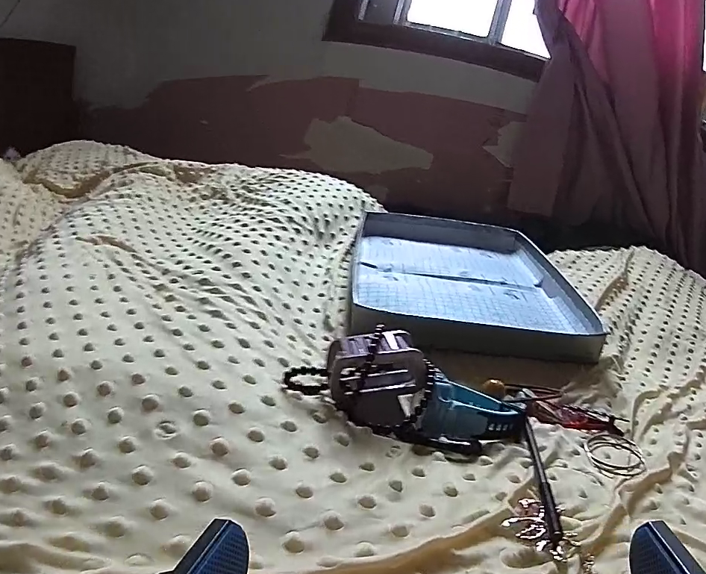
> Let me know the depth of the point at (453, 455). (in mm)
254
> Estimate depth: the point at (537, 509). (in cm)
20.6
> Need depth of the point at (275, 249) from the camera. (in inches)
19.9
